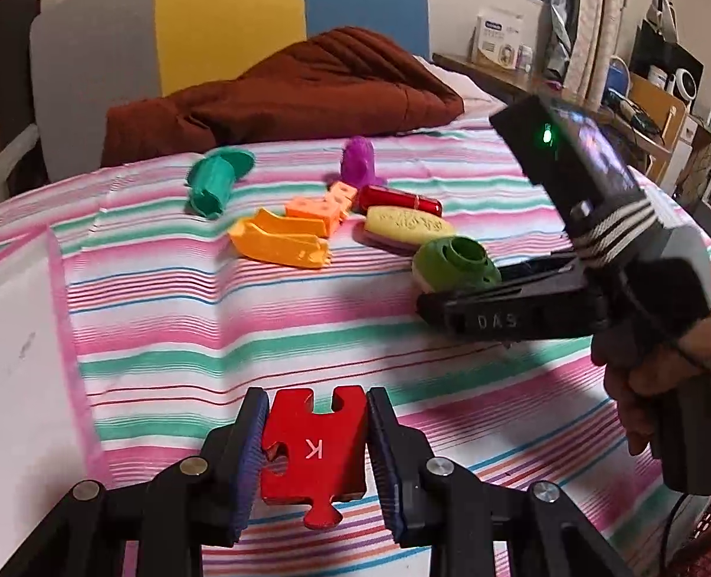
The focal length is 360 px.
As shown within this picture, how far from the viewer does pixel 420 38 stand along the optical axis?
0.870 meters

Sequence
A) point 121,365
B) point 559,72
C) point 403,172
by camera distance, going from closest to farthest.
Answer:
point 121,365 < point 403,172 < point 559,72

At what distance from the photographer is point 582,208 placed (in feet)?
0.381

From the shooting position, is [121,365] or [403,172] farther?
[403,172]

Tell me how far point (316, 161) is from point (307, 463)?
341mm

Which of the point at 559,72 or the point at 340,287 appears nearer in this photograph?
the point at 340,287

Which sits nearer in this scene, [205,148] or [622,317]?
[622,317]

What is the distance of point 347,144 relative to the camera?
0.320 m

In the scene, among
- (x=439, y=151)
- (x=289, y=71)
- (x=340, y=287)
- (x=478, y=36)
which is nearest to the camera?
(x=340, y=287)

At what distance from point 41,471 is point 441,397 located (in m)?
0.231

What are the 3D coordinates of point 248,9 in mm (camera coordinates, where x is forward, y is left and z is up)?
(669, 239, 694)

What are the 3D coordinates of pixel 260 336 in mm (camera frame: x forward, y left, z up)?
(208, 56, -29)

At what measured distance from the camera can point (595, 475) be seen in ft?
0.520

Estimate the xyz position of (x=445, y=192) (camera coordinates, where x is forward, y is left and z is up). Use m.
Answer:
(0.365, -0.096, 0.101)

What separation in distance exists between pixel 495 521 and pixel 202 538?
0.206 feet

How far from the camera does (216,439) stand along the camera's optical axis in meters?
0.084

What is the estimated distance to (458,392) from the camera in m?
0.195

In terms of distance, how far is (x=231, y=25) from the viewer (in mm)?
680

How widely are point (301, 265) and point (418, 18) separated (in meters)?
0.992

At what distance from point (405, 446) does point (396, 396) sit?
0.106m

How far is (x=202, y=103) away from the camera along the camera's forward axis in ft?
1.326

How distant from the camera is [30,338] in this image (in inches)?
7.07

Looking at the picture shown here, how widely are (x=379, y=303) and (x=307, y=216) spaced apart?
90mm
